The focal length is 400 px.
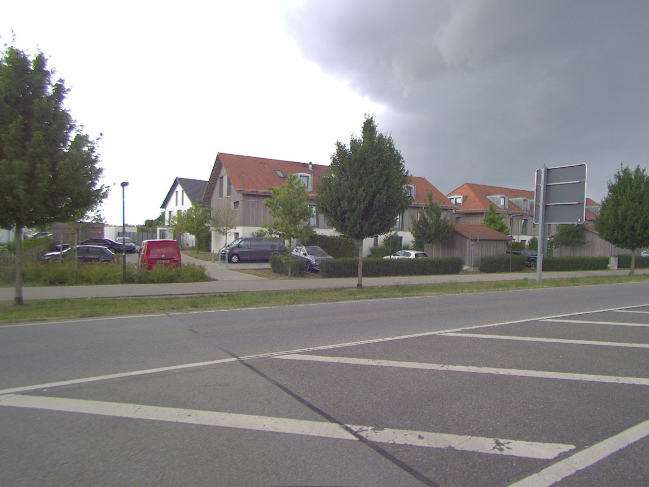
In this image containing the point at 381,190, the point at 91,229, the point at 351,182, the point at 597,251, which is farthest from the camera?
the point at 597,251

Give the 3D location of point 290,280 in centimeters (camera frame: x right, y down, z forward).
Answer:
(-158, 167, 1856)

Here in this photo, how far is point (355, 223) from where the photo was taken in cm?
1580

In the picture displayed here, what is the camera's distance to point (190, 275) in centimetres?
1867

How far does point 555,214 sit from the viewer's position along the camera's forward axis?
69.1 feet

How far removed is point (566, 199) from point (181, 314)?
20.0 metres

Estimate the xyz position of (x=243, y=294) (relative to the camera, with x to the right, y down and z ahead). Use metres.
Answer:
(-2.66, 1.60, 13.04)

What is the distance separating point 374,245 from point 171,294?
30.0 meters

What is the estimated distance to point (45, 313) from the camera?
785cm

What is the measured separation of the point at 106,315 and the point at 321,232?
99.7 ft

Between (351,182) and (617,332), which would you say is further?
(351,182)

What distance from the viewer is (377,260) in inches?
963

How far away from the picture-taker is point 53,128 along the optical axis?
10116 millimetres

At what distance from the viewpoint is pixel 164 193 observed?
205 ft

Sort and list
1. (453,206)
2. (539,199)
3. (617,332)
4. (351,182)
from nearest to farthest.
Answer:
(617,332) < (351,182) < (539,199) < (453,206)

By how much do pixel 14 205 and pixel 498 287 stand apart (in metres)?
15.2

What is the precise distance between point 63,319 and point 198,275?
39.0 ft

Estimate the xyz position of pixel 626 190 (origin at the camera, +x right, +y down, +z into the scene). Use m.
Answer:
(20.92, -3.48, 28.25)

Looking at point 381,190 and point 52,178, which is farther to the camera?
point 381,190

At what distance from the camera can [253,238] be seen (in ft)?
104

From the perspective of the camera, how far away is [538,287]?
1440 cm

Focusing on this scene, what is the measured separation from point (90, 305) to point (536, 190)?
21461mm
